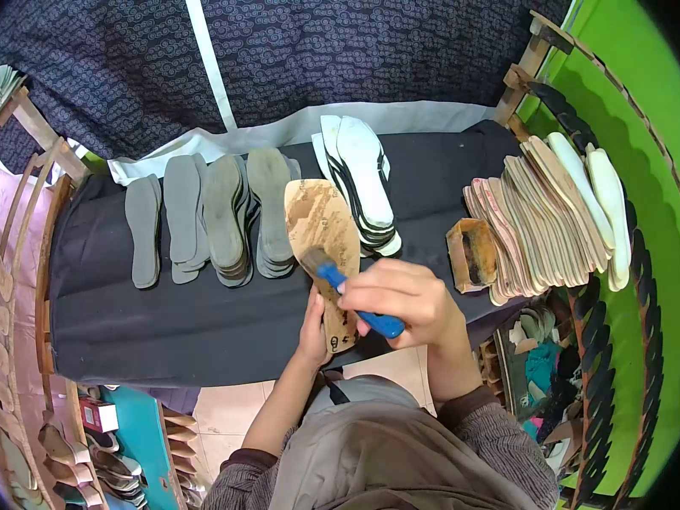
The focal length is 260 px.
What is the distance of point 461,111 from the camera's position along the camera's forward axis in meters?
0.777

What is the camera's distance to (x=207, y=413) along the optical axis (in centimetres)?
107.8

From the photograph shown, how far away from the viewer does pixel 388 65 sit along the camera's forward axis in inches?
21.96

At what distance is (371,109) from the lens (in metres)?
0.731

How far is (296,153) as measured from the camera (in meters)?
0.525

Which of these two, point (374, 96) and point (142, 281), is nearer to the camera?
point (142, 281)

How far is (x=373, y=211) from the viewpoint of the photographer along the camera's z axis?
0.412 meters

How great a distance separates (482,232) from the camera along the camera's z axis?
452mm

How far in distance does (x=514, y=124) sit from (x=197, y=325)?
112.1 centimetres

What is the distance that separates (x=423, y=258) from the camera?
0.478m

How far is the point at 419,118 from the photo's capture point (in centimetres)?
77.6

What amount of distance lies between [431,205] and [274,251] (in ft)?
1.172

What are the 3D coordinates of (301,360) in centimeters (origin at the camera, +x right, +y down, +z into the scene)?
(-5.1, 14.5, 33.9)

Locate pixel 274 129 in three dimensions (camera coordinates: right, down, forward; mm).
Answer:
(-181, -354, 661)

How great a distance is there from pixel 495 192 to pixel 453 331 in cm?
33.4

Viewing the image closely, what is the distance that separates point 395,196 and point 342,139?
19.9 centimetres

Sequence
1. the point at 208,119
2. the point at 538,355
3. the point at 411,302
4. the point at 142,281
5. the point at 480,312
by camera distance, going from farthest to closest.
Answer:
the point at 538,355 > the point at 208,119 > the point at 480,312 > the point at 142,281 > the point at 411,302

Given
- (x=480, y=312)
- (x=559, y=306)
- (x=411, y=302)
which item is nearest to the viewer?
(x=411, y=302)

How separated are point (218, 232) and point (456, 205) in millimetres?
483

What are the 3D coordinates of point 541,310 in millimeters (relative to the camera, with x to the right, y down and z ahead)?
(682, 187, 674)

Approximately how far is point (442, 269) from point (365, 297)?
32.5 centimetres

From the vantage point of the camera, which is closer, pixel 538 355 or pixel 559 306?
pixel 538 355

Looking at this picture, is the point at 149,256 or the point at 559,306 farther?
the point at 559,306
